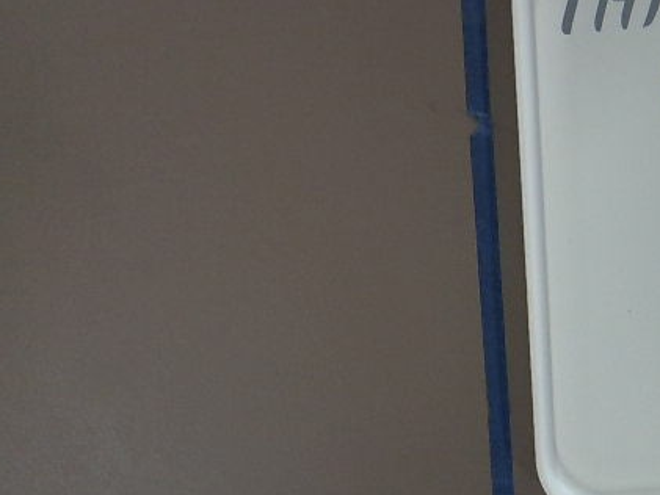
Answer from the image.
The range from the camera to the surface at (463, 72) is 0.30 m.
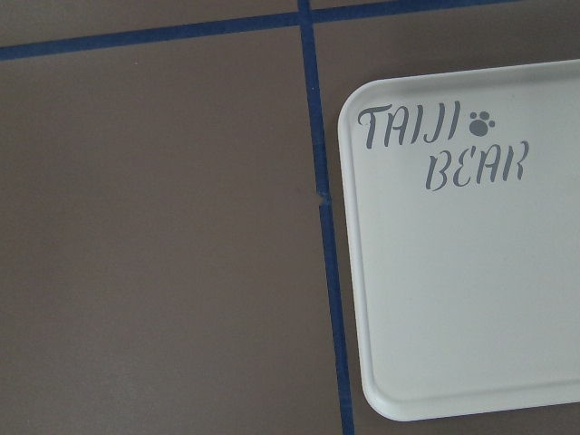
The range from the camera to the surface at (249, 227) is 0.33 m.
